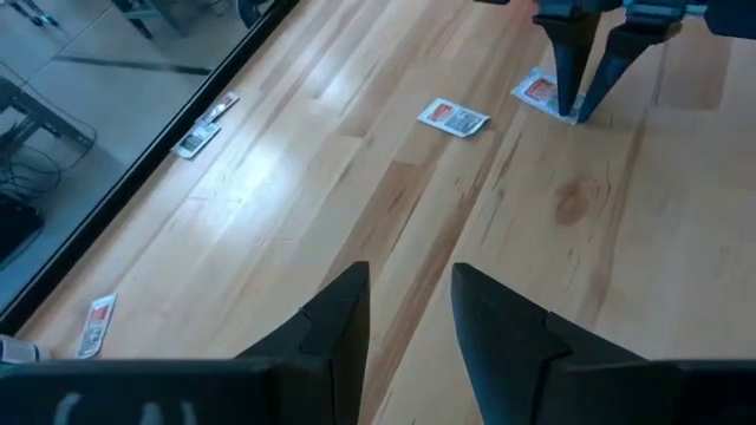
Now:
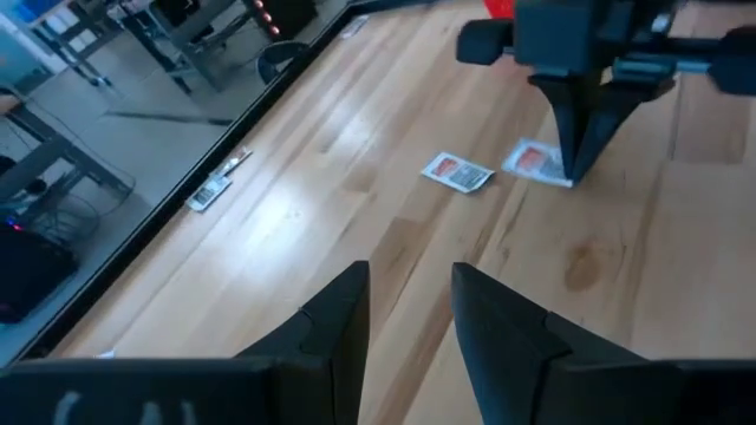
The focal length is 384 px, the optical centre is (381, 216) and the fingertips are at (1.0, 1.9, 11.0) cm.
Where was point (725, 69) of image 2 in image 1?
[717, 13]
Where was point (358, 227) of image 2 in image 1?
[356, 170]
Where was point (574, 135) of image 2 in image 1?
[573, 78]
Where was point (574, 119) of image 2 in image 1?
[574, 62]
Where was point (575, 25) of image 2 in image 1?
out of view
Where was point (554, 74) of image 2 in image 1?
[558, 14]
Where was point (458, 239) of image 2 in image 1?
[456, 180]
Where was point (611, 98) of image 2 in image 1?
[621, 40]
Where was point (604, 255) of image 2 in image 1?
[591, 193]
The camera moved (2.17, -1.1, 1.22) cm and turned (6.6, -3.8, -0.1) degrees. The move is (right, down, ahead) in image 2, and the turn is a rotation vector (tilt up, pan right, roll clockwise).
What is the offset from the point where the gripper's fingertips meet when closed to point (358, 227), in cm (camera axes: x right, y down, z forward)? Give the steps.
Same point in image 1: (356, 170)
Lens distortion: small
Corrected for the turn = (356, 170) rotated by (-6.6, 3.8, 0.1) degrees = (382, 214)
Disparity in x = 382 - 358 = 24 px
Pixels from centre = 382 - 381 = 1 px
Depth = (focal length × move right - pixels from centre × move ahead) / disparity = (384 × 2.17 - 1 × 1.22) / 24 = (833.28 - 1.22) / 24 = 832.06 / 24 = 34.7 cm
Right of the camera = (x - centre x) × depth / focal length = (358 - 381) × 34.7 / 384 = -2.1 cm
Down from the camera = (y - centre y) × depth / focal length = (227 - 216) × 34.7 / 384 = 1.0 cm
Offset = (right, down, depth) - fingertips = (-2.1, 1.0, 34.7) - (1.0, 1.9, 11.0) = (-3.1, -0.9, 23.7) cm
If I closed now, would that point be between the fingertips? no
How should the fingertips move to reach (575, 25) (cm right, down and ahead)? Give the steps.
Same point in image 1: out of view, so can't triangulate
Estimated depth ≈ 17.4 cm
Right of the camera ≈ 8.9 cm
Down from the camera ≈ -8.8 cm
Offset = (right, down, depth) - fingertips = (8.9, -8.8, 17.4) - (1.0, 1.9, 11.0) = (7.9, -10.7, 6.4) cm
If I closed now, would that point be between the fingertips? no
